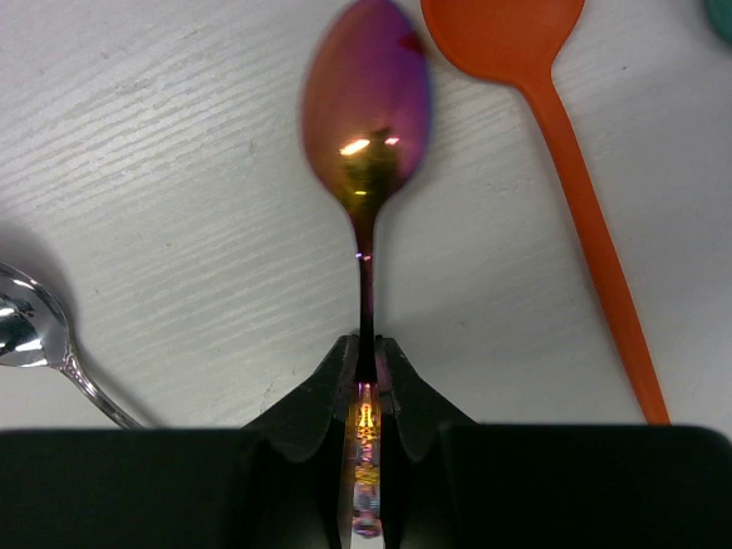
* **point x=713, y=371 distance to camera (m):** 0.149
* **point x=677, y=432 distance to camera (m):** 0.034
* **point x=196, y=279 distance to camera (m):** 0.145
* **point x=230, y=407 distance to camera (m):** 0.155
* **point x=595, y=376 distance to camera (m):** 0.150
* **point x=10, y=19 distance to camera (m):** 0.129
